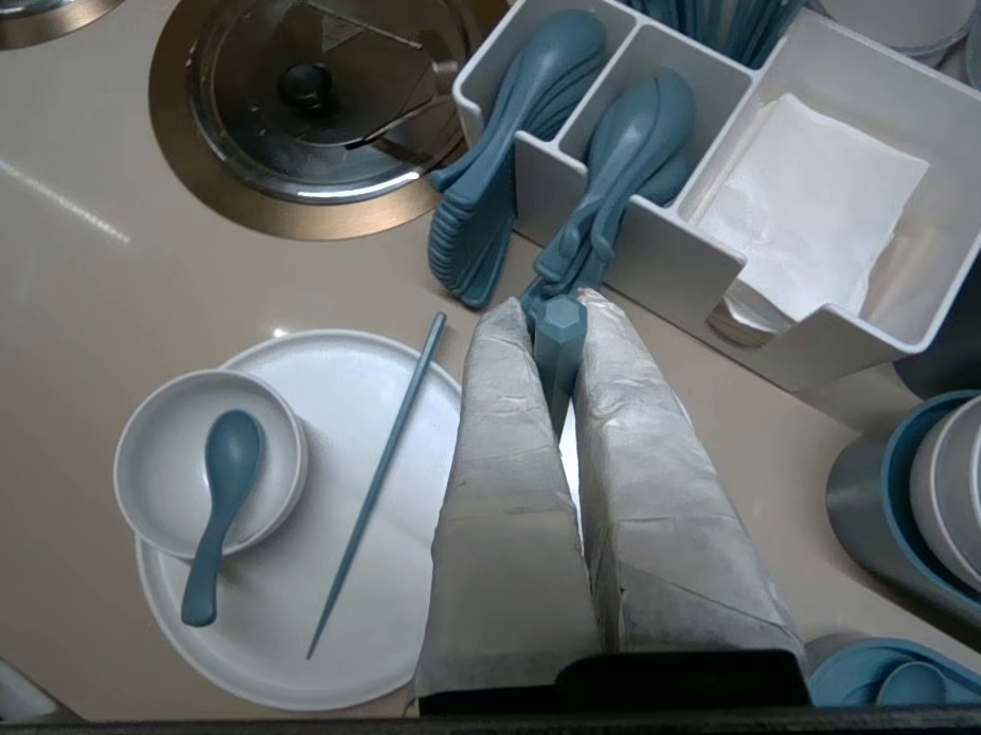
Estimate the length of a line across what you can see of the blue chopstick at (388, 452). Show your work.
True size ≈ 24.3 cm
Edges: (308, 659), (442, 314)
Apparent size = √((442 - 308)² + (659 - 314)²) = 370 px
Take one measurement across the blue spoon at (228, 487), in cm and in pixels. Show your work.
True size ≈ 13.6 cm
Edges: (207, 625), (240, 410)
Apparent size = √((240 - 207)² + (625 - 410)²) = 218 px
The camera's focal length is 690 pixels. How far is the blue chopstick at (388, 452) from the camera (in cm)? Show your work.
Depth = focal length · true size / apparent size = 690 · 24.3 / 370 = 45.3 cm
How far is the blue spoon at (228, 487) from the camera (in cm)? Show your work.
Depth = focal length · true size / apparent size = 690 · 13.6 / 218 = 43.0 cm
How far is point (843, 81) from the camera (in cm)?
40.2
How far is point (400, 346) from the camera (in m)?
0.479
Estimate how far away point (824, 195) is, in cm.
40.8
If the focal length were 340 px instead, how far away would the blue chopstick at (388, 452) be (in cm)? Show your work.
Depth = focal length · true size / apparent size = 340 · 24.3 / 370 = 22.3 cm
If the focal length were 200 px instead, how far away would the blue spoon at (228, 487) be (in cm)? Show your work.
Depth = focal length · true size / apparent size = 200 · 13.6 / 218 = 12.5 cm
